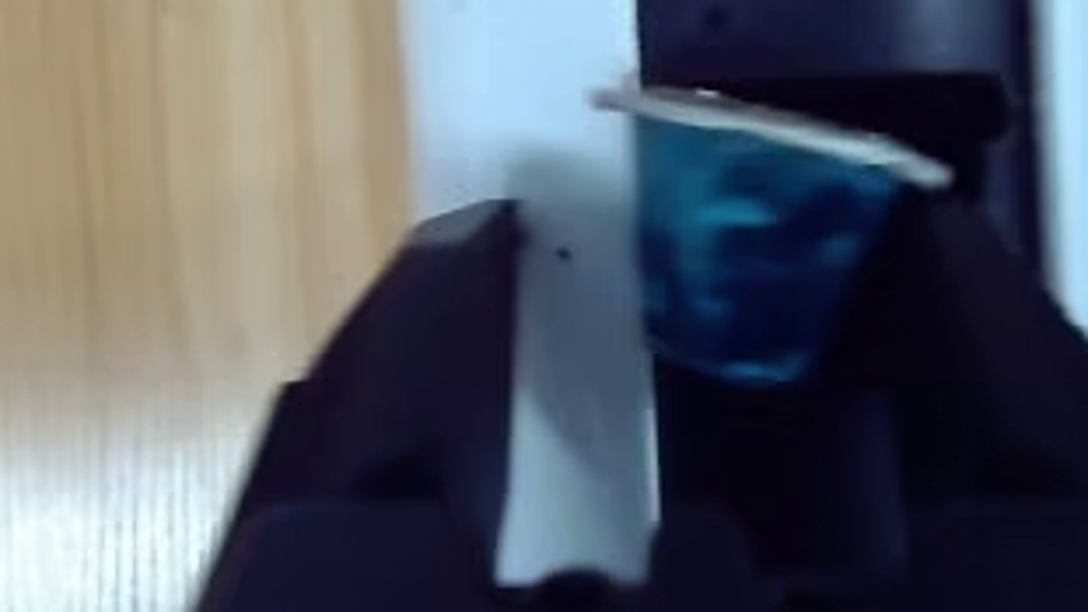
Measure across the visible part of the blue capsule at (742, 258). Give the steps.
Physical span ≈ 3.0 cm
Endpoints: (712, 379), (778, 115)
Span in pixels = √((778 − 712)² + (379 − 115)²) = 272 px
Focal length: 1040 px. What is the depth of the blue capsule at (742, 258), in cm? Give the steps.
Depth = focal length × physical span / span in pixels = 1040 × 3.0 / 272 = 11.5 cm
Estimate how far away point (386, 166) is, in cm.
31.4
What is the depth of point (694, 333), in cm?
11.4
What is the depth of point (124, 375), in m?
0.300
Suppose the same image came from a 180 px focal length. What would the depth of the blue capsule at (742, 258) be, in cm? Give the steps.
Depth = focal length × physical span / span in pixels = 180 × 3.0 / 272 = 2.0 cm
